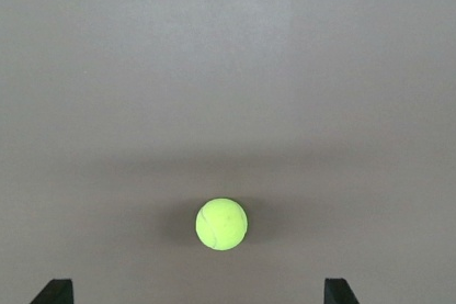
Input: need width of the ball at (221, 221)
Tell me briefly.
Output: Looks like 6.1cm.
